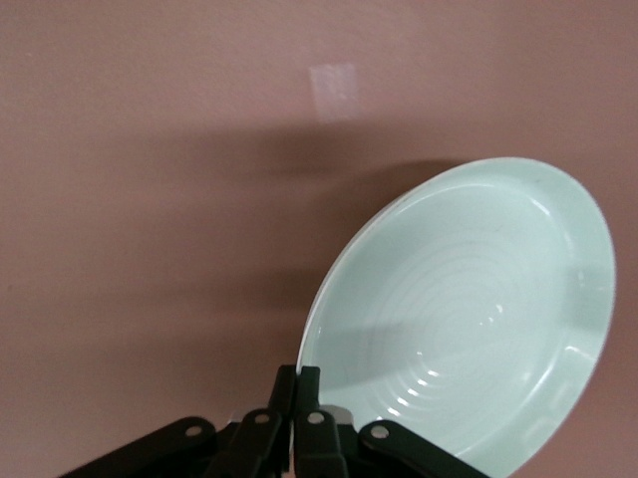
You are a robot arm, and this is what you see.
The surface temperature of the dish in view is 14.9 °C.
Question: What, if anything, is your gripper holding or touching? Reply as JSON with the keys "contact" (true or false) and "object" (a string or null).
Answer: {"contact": true, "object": "plate"}

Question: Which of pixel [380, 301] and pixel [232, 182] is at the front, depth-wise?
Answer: pixel [380, 301]

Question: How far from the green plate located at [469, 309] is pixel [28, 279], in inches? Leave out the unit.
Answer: 10.7

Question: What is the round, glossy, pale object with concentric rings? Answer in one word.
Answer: Plate

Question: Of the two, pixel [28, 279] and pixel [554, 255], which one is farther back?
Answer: pixel [28, 279]

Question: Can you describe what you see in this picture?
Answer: A black gripper is holding a shiny pale green plate by its rim, tilted above a plain brownish-pink surface.

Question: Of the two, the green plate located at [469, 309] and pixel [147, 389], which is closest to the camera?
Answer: green plate located at [469, 309]

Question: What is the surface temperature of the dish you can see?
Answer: 14.9 °C

